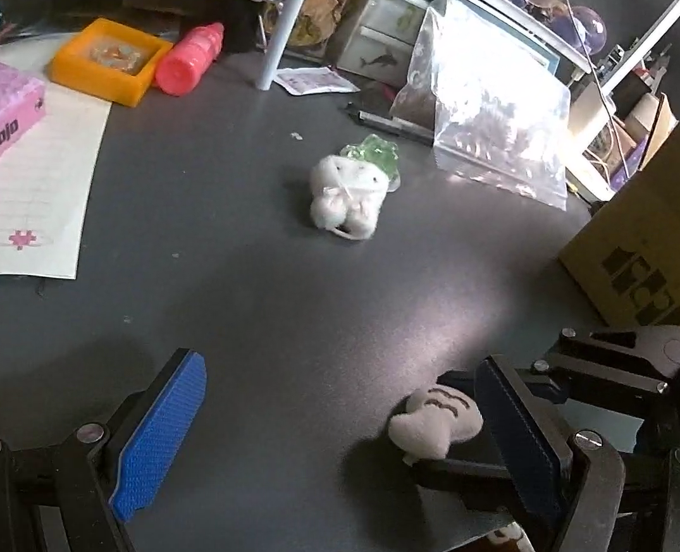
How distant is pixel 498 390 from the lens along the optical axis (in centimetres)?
10.1

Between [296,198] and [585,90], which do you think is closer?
[296,198]

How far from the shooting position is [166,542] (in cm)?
9.7

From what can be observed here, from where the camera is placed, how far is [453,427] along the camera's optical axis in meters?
0.143

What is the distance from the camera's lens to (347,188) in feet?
0.681

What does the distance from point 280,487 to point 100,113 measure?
229 mm

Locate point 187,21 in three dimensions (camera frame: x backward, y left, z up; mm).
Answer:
(-298, 149, 246)

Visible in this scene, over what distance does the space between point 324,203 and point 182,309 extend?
92 millimetres

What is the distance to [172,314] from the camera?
0.487 ft

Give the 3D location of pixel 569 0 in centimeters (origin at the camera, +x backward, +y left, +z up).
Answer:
(-45.3, -39.7, 46.0)

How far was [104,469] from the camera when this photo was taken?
0.064 metres

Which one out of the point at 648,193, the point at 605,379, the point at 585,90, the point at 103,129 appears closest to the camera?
the point at 605,379

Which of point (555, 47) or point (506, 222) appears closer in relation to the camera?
point (506, 222)

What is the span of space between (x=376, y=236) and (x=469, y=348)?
8.4 centimetres

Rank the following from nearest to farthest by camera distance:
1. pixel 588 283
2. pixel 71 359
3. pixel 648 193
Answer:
1. pixel 71 359
2. pixel 648 193
3. pixel 588 283

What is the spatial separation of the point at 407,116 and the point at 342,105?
0.062m

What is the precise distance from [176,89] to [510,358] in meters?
0.279

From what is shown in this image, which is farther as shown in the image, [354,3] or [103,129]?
[354,3]

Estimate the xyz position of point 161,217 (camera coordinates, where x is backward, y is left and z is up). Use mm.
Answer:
(-174, 86, 28)

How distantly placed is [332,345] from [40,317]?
0.414 ft

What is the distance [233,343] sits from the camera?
15.3cm

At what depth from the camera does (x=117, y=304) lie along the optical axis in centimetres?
14.0

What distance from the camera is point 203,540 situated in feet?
0.338
